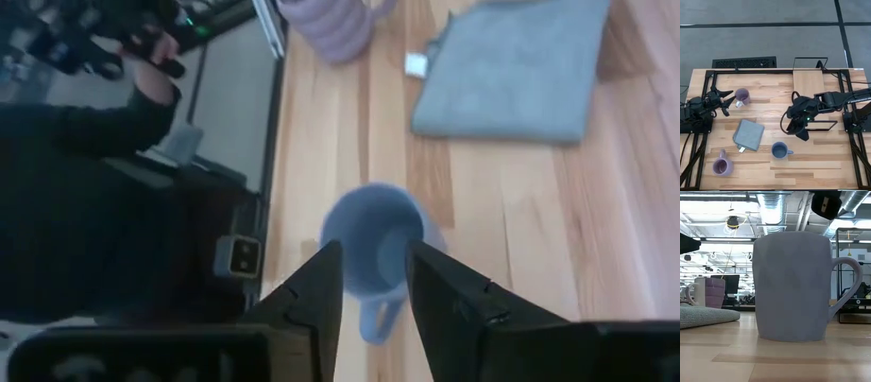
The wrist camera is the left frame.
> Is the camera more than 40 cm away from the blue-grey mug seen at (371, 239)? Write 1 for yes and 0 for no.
0
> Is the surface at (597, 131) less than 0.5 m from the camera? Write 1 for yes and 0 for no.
1
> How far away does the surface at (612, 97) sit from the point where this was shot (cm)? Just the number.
28.9
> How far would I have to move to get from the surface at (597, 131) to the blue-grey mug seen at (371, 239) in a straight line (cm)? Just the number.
21.5
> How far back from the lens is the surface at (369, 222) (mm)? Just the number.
320
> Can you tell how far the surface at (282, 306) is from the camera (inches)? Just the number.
2.5
